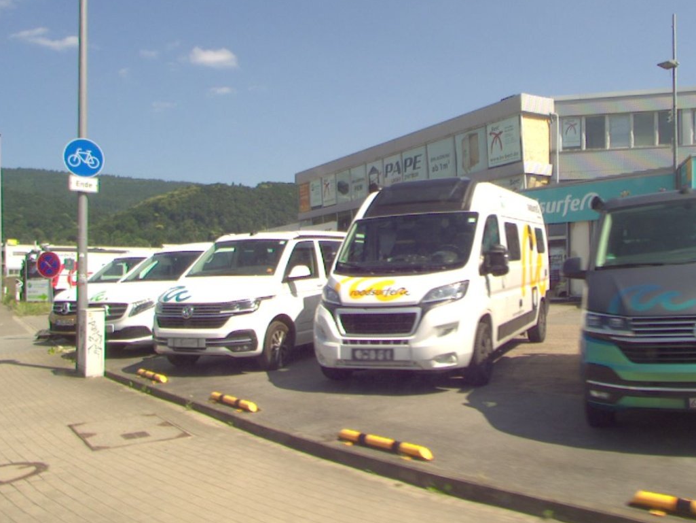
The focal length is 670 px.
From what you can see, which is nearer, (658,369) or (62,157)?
(658,369)

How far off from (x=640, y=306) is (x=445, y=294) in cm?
290

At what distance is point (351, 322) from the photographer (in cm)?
763

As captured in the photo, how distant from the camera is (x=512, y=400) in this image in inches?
268

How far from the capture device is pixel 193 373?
941 centimetres

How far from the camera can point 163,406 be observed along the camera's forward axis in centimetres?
769

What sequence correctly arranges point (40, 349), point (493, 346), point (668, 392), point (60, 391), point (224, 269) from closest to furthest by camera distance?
1. point (668, 392)
2. point (493, 346)
3. point (60, 391)
4. point (224, 269)
5. point (40, 349)

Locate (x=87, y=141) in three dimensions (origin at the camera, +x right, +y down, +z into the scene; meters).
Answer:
(-4.10, -1.82, 10.91)

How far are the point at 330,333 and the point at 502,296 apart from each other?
93.5 inches

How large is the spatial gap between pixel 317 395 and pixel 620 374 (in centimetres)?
361

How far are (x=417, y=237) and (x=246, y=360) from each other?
3.34 metres

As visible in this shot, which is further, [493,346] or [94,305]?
[94,305]

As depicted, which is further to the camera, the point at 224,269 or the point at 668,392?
the point at 224,269

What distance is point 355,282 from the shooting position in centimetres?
781

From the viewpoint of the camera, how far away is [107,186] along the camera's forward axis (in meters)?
10.8

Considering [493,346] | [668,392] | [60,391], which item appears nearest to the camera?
[668,392]

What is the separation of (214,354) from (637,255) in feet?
18.0

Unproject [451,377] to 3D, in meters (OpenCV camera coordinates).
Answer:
(1.33, 1.41, 8.34)

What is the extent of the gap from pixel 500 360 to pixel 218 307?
156 inches

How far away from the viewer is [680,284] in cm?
487

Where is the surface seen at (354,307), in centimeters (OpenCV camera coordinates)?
(9, 50, 750)

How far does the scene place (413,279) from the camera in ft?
24.6

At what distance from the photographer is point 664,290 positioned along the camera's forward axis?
16.0ft
